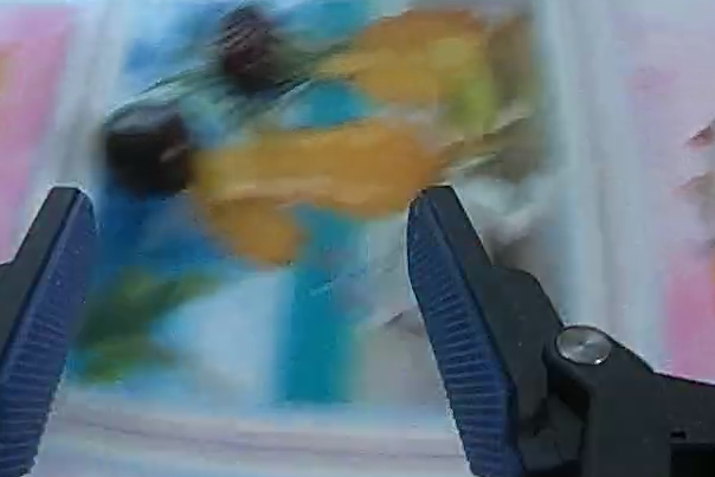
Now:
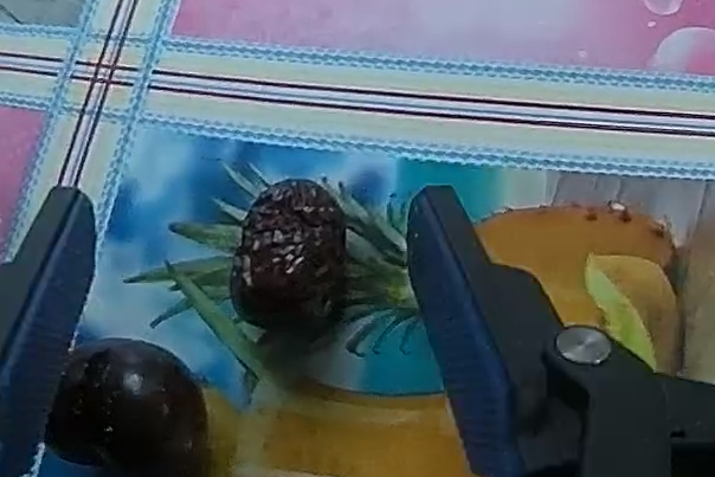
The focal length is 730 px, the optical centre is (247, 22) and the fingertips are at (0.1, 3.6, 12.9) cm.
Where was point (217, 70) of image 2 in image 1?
out of view
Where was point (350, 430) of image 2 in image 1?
[297, 151]
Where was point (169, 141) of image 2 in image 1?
[165, 11]
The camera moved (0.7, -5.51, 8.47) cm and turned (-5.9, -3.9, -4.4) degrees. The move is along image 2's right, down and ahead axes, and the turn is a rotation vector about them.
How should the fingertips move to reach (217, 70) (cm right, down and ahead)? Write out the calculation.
Same point in image 1: out of view, so can't triangulate
Depth by eye ≈ 15.9 cm
Right of the camera = (x - centre x) * depth / focal length = (217 - 247) * 15.9 / 730 = -0.7 cm
Down from the camera = (y - centre y) * depth / focal length = (70 - 22) * 15.9 / 730 = 1.0 cm
Offset = (right, down, depth) - fingertips = (-0.7, 1.0, 15.9) - (0.1, 3.6, 12.9) = (-0.8, -2.6, 3.0) cm
Between the fingers? no
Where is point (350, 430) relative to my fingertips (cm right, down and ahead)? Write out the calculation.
Same point in image 1: (297, 151)
Lens distortion: too large to triangulate
Depth by eye ≈ 11.3 cm
Right of the camera ≈ 1.8 cm
Down from the camera ≈ 7.2 cm
Offset = (right, down, depth) - fingertips = (1.8, 7.2, 11.3) - (0.1, 3.6, 12.9) = (1.7, 3.6, -1.6) cm
Between the fingers? no
